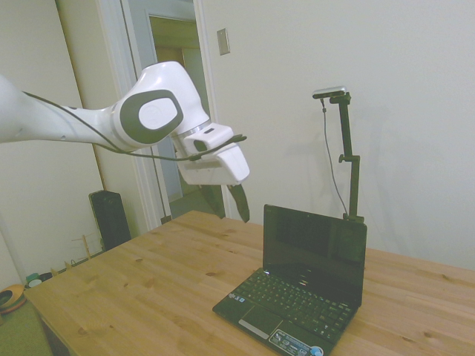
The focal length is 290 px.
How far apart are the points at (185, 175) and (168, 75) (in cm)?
23.5
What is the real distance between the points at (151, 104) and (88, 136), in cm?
15.0
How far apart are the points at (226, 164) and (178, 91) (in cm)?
15.8
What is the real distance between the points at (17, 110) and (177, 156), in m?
0.31
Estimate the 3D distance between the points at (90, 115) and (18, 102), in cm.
15.4
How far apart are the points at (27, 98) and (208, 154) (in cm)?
28.9
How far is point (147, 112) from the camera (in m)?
0.48
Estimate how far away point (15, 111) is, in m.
0.39
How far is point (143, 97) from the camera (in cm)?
48.1
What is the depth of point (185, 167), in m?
0.66
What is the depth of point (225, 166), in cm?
55.0
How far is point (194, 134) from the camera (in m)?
0.56
